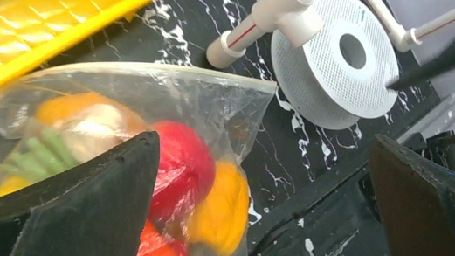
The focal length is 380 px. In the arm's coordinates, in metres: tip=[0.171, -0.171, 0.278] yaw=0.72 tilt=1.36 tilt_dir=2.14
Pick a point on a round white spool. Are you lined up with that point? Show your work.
Round white spool: pixel (333, 66)
Spot straight below the gripper: (98, 212)
Offset right in the image ≈ 0.244 m
Offset up in the image ≈ 0.200 m
Image right, in the arm's axes = (cos(yaw), sin(yaw)) = (cos(0.72), sin(0.72)) = (0.752, 0.659)
Image up, in the arm's axes = (-sin(yaw), cos(yaw)) = (-0.659, 0.752)
Move = offset right × image right + offset up × image up = 0.244 × (0.752, 0.659) + 0.200 × (-0.659, 0.752) = (0.052, 0.311) m
Target = tip + move = (0.171, -0.171) + (0.052, 0.311) = (0.223, 0.140) m
Distance to move = √(0.052² + 0.311²) = 0.315 m
Lined up (within 0.02 m)? 0.315 ≥ 0.02, so no
